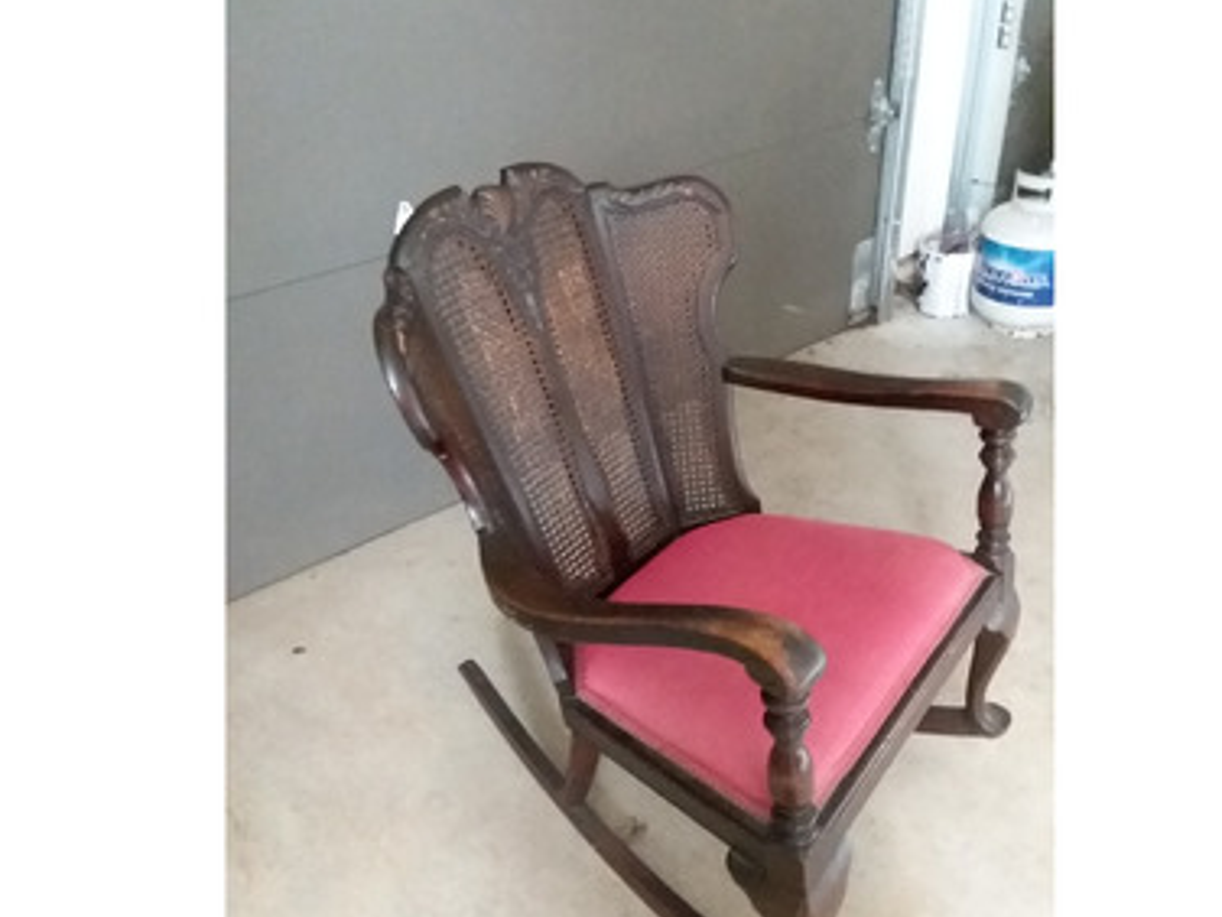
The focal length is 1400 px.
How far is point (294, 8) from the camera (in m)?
1.944
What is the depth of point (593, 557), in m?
1.745
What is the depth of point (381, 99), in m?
2.091
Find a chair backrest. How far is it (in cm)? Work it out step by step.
Pixel: (570, 362)
Endpoints: (502, 173), (638, 564)
Apparent size = √((638 − 502)² + (564 − 173)²) = 414 px
Real size ≈ 50.5 cm
Distance from the camera = focal length × real size / apparent size = 1400 × 50.5 / 414 = 170.8 cm
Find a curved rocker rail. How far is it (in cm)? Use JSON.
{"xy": [641, 869], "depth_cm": 181.3}
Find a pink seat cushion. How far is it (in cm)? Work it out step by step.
Pixel: (807, 590)
Endpoints: (602, 713), (976, 564)
Apparent size = √((976 − 602)² + (713 − 564)²) = 403 px
Real size ≈ 47.1 cm
Distance from the camera = focal length × real size / apparent size = 1400 × 47.1 / 403 = 163.6 cm
